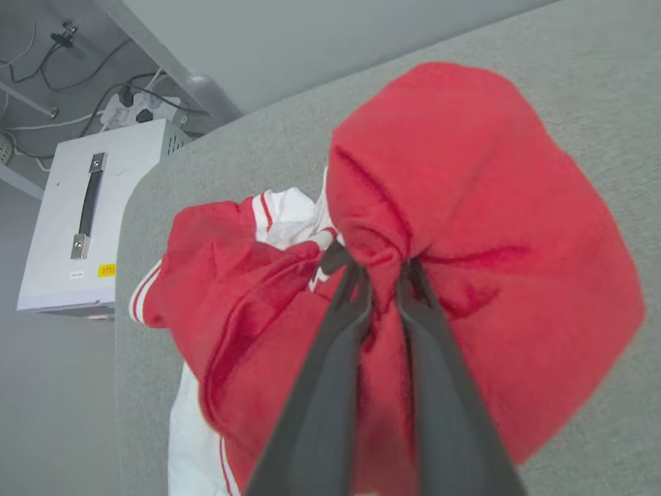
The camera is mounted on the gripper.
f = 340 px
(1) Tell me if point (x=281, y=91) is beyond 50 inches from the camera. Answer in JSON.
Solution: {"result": false}
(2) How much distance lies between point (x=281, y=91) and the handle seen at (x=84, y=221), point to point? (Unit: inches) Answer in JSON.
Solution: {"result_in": 15.8}
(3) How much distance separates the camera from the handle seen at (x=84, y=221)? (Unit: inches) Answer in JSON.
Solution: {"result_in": 23.9}
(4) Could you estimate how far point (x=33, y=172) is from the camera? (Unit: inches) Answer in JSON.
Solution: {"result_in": 38.1}
